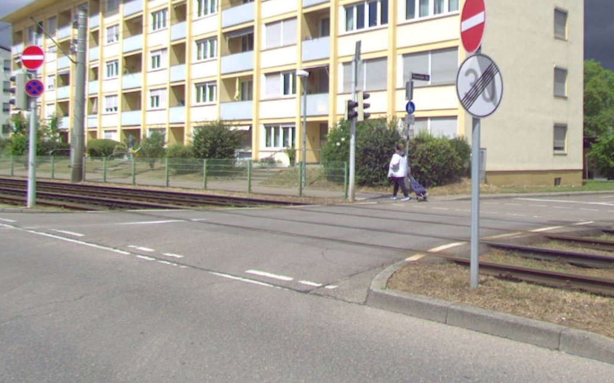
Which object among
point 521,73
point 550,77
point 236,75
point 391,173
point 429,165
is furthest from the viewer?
point 236,75

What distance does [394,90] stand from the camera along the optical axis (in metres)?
24.8

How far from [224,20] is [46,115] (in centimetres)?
3176

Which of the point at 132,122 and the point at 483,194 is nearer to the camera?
the point at 483,194

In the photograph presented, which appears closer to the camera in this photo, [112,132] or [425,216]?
[425,216]

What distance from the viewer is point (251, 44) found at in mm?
35564

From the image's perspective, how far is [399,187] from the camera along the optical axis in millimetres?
17419

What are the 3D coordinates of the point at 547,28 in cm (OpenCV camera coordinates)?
(1076, -706, 2555)

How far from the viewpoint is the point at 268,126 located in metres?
32.3

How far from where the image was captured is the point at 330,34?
3064 cm

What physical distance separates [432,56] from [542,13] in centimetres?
621

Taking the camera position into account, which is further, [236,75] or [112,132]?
[112,132]

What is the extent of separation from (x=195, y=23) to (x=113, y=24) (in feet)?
41.5

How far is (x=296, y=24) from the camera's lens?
29.6 metres

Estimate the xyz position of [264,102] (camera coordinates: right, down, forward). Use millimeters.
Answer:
(-2189, -4603, 32259)

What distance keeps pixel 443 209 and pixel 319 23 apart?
17.8 meters

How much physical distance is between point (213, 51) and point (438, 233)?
2880 cm

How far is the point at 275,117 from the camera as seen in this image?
103 feet

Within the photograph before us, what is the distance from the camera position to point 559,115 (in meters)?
26.5

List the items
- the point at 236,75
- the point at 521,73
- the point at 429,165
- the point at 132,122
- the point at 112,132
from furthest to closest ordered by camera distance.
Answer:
the point at 112,132 → the point at 132,122 → the point at 236,75 → the point at 521,73 → the point at 429,165

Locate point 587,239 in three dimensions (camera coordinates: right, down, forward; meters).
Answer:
(4.78, 0.82, 9.91)

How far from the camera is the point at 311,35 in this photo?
2984 cm

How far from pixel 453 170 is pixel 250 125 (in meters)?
15.3
